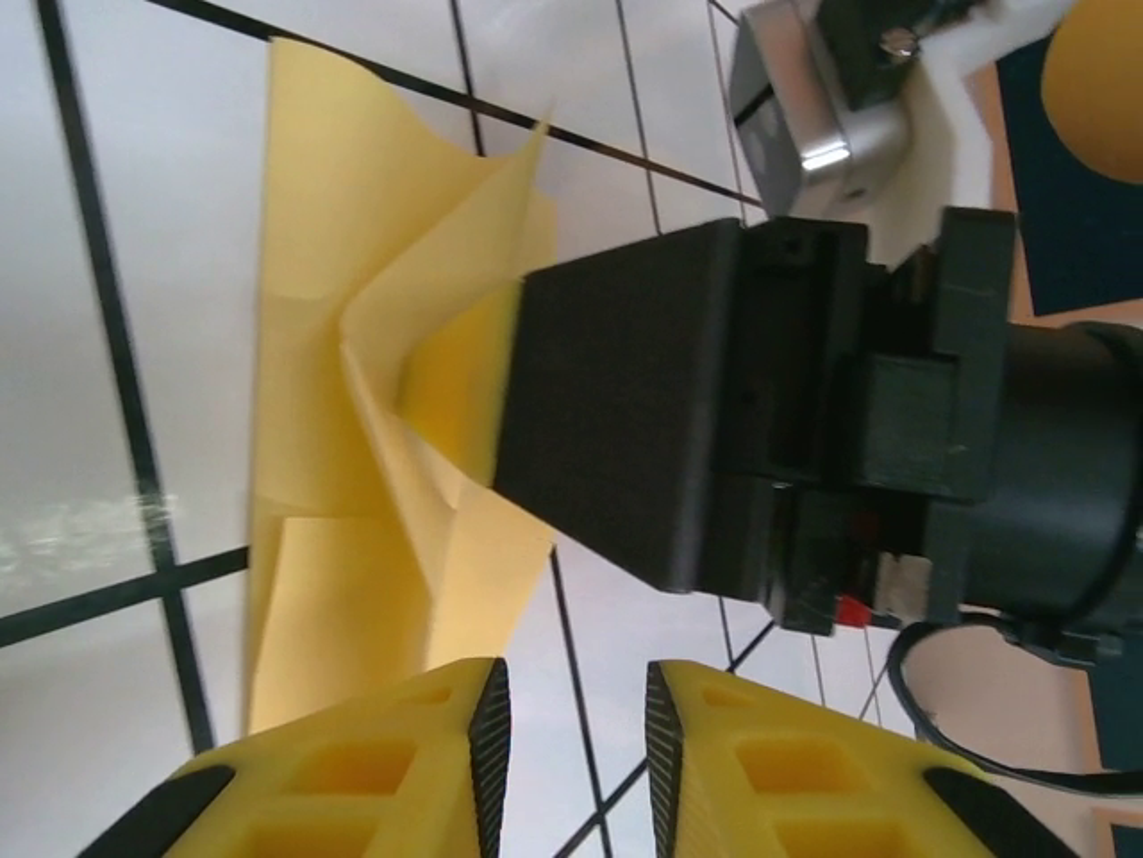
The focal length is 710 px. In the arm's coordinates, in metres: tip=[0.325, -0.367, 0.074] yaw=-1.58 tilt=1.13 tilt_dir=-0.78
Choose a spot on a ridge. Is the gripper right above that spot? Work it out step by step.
Ridge: pixel (384, 431)
Spot straight below the gripper: (292, 667)
Offset right in the picture ≈ 0.014 m
Offset up in the picture ≈ 0.047 m
Picture right, in the arm's axes = (cos(yaw), sin(yaw)) = (cos(-1.58), sin(-1.58)) = (-0.009, -1.000)
Picture up, in the arm's axes = (-sin(yaw), cos(yaw)) = (1.000, -0.009)
Move = offset right × picture right + offset up × picture up = 0.014 × (-0.009, -1.000) + 0.047 × (1.000, -0.009) = (0.047, -0.014) m
Goal = tip + move = (0.325, -0.367) + (0.047, -0.014) = (0.372, -0.381) m
Distance to move = √(0.047² + (-0.014)²) = 0.049 m
Lined up (within 0.02 m)? 0.049 ≥ 0.02, so no
